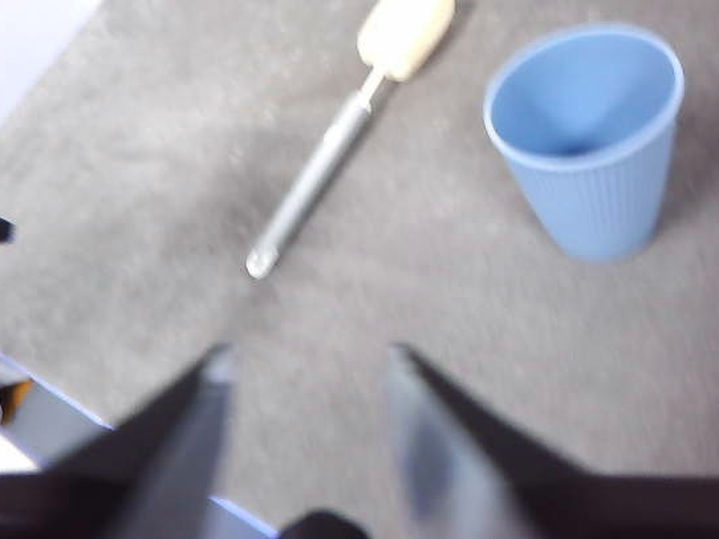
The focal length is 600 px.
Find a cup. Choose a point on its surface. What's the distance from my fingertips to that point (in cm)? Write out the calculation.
Where the fingertips would meet: pixel (312, 358), depth ≈ 13.4 cm
Cup: pixel (581, 108), depth ≈ 32.0 cm
Ahead = object depth − fingertip depth = 32.0 − 13.4 = 18.6 cm
Right of the fingertips ≈ 14.3 cm
Down from the fingertips ≈ -9.7 cm
Straight-line distance = √(ahead² + right² + down²) = √(18.6² + 14.3² + (-9.7)²) = 25.4 cm
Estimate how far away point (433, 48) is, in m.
0.48
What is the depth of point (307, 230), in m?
0.45
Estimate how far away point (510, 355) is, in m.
0.33
